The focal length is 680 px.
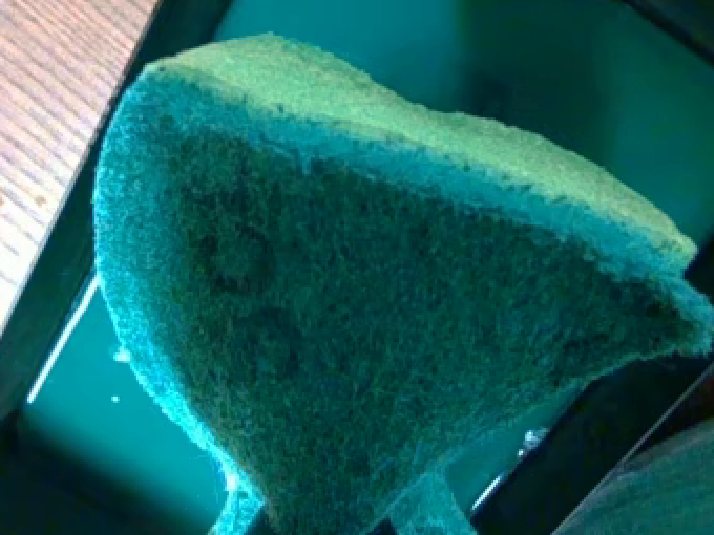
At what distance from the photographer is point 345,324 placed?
0.07 meters

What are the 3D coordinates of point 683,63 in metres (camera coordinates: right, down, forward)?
(0.100, -0.063, 0.218)

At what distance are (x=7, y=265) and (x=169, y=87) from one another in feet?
0.69

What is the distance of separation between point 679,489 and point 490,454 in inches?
2.79

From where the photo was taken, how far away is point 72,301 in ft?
0.82

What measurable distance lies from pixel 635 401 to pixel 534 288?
0.565 feet

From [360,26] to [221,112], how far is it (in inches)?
6.29

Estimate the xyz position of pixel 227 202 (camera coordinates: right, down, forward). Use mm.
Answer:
(-14, -7, 74)

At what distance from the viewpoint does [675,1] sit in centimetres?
20.4

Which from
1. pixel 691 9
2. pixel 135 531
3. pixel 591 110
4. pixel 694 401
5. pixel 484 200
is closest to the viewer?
pixel 484 200

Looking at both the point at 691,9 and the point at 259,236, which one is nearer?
the point at 259,236

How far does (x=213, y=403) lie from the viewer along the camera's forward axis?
0.260 feet

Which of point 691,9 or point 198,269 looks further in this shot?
point 691,9

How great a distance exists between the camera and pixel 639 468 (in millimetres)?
251

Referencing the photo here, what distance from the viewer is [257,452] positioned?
7.9 cm

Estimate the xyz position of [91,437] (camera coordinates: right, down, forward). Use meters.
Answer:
(-0.108, 0.069, 0.267)

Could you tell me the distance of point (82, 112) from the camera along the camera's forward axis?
0.775 ft

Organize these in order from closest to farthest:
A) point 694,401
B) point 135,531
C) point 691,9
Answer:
point 691,9 → point 694,401 → point 135,531

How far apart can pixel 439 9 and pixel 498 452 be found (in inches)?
6.22

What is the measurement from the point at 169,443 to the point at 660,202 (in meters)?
0.20

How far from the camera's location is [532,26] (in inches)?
8.60

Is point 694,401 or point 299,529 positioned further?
point 694,401

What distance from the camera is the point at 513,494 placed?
0.833ft
